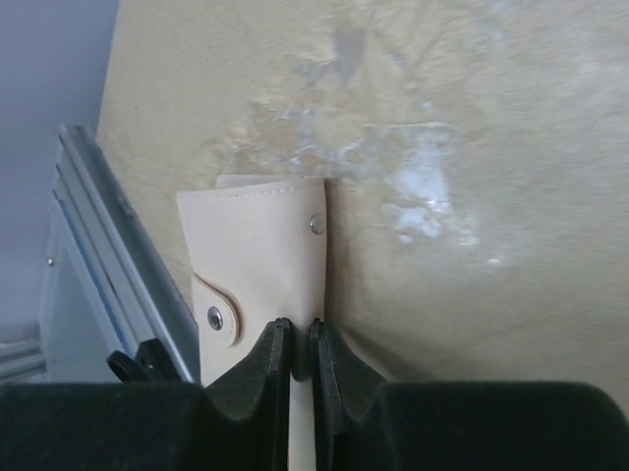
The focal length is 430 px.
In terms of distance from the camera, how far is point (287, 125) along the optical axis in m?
0.169

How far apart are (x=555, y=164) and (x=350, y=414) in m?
0.078

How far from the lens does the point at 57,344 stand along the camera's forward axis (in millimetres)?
450

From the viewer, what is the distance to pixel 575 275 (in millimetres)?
103

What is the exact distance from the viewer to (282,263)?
14.5cm

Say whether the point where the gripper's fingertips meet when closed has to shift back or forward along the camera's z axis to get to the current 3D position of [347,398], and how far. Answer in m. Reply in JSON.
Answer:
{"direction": "back", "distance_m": 0.065}

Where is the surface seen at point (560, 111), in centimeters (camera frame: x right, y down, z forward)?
(5.9, -3.0, 10.2)

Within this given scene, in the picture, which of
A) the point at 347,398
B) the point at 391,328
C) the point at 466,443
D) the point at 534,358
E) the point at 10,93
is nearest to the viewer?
the point at 466,443

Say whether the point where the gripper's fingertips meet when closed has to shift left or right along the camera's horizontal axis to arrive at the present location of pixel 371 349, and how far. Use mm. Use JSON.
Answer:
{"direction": "right", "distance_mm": 24}

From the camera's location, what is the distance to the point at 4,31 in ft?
0.894

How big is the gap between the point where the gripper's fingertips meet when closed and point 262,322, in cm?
1.8

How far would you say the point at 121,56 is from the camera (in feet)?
0.891

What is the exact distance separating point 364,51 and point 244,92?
0.215 feet

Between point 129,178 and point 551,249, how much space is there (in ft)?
0.844

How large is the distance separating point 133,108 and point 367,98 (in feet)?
0.607

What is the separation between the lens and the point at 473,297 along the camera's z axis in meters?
0.122

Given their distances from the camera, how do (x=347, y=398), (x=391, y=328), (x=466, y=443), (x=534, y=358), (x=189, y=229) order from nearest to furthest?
(x=466, y=443) < (x=347, y=398) < (x=534, y=358) < (x=391, y=328) < (x=189, y=229)

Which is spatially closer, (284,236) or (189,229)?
(284,236)

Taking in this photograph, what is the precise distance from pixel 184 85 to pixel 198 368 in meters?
0.152

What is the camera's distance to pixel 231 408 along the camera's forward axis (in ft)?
0.239

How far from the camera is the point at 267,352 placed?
0.367 feet

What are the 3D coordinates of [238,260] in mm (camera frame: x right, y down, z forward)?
(-29, 9, 160)

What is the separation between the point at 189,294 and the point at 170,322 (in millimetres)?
23

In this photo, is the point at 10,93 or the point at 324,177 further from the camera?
the point at 10,93

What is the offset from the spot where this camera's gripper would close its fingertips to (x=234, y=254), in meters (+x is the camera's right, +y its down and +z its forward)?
(-0.026, -0.030, 0.016)

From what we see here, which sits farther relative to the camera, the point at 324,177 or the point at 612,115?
the point at 324,177

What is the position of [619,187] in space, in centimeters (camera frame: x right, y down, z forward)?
(6.8, -1.1, 9.5)
